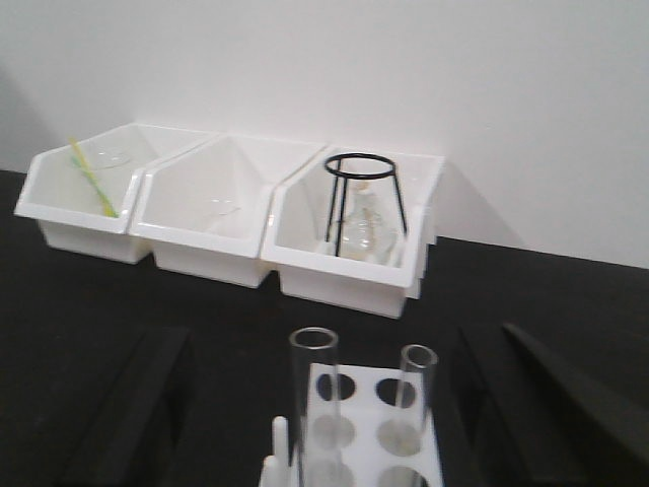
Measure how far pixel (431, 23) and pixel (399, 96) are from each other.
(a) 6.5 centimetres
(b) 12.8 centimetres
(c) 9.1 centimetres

(c) 9.1 centimetres

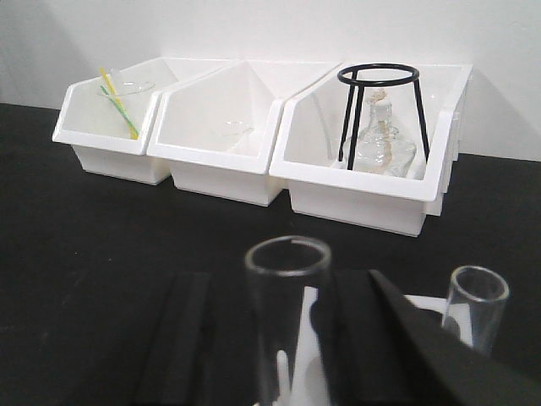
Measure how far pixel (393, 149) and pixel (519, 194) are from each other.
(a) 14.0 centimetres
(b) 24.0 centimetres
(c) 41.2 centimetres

(a) 14.0 centimetres

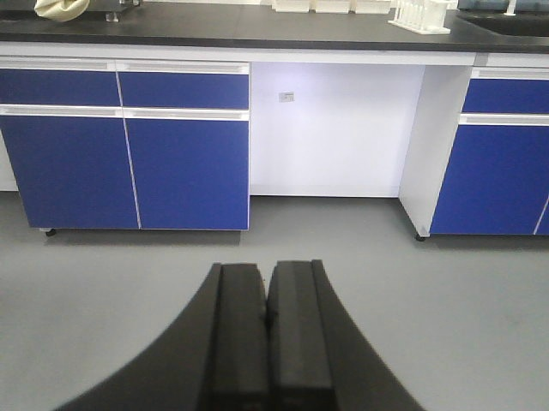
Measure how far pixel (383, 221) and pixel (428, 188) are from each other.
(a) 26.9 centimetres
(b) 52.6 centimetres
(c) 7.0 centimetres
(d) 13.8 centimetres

(a) 26.9 centimetres

